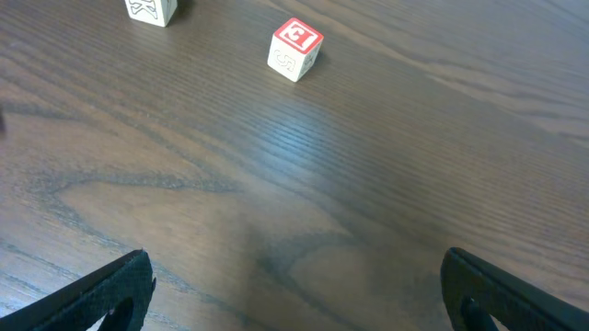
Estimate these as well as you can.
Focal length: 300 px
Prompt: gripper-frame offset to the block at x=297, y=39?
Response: Right 3 millimeters / up 63 millimeters / forward 167 millimeters.

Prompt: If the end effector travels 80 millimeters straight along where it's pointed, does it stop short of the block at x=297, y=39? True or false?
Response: True.

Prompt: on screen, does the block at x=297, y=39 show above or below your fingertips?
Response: Above.

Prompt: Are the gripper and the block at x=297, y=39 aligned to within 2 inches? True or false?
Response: False.

